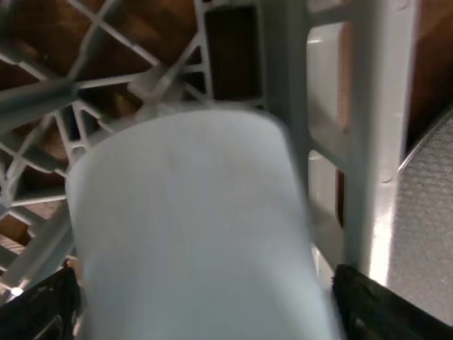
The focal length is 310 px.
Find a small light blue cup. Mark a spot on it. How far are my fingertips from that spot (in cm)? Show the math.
Where the fingertips would meet: pixel (205, 283), depth: about 9.5 cm
Small light blue cup: pixel (190, 220), depth: about 7.0 cm
Ahead = object depth - fingertip depth = 7.0 - 9.5 = -2.5 cm
Right of the fingertips: about -0.3 cm
Down from the fingertips: about -2.3 cm
Total distance = sqrt(ahead^2 + right^2 + down^2) = sqrt((-2.5)^2 + (-0.3)^2 + (-2.3)^2) = 3.4 cm
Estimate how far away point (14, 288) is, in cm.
9.4
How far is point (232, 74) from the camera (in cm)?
15.7
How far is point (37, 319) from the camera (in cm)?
7.2
